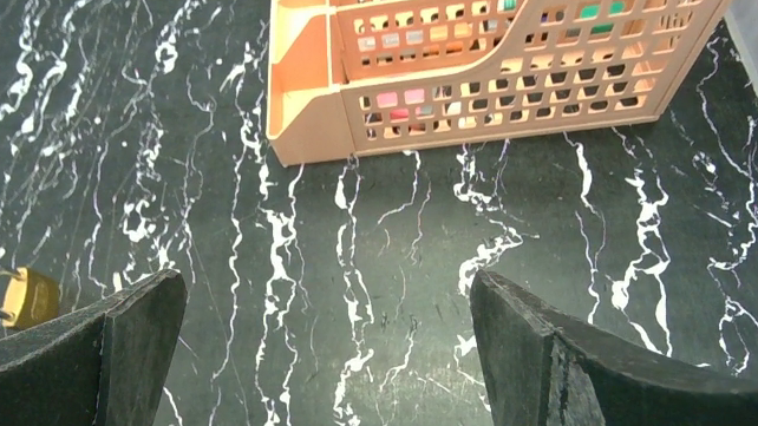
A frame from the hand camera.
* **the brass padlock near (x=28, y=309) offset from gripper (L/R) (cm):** 24.3 to the left
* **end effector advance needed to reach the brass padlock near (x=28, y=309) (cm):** 12.3
